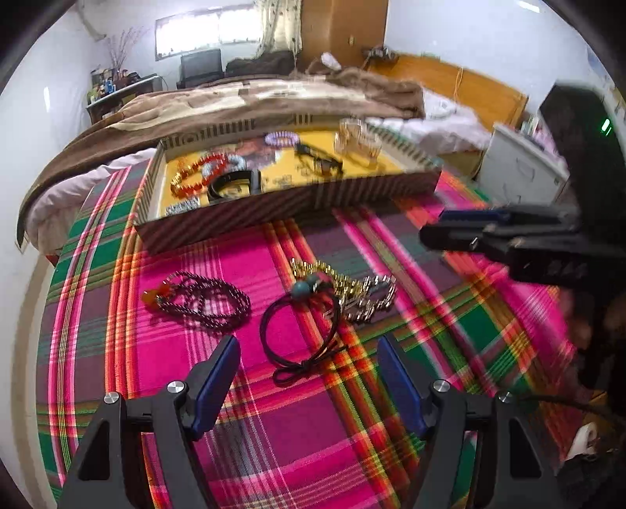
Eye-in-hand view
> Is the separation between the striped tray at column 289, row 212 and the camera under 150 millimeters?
No.
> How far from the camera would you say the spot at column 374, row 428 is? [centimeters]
10.6 centimeters.
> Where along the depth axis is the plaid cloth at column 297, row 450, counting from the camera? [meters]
0.098 meters.
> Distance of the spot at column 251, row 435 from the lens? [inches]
4.0 inches.
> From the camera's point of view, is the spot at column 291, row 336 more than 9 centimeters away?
Yes.
